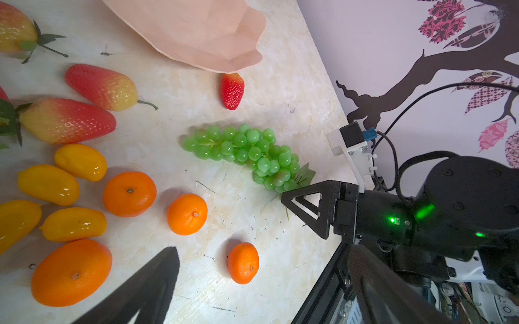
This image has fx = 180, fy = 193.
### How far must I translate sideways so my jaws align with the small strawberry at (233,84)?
4.4 cm left.

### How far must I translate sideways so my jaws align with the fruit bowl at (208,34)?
9.3 cm left.

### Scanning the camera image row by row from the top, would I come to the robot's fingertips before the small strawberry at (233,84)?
No.

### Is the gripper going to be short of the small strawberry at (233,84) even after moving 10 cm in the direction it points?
Yes.

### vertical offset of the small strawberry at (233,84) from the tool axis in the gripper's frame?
5.2 cm up.

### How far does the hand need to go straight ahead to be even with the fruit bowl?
31.4 cm.

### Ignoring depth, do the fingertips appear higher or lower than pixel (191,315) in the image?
Higher.

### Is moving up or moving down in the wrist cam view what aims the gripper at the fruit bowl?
Up.

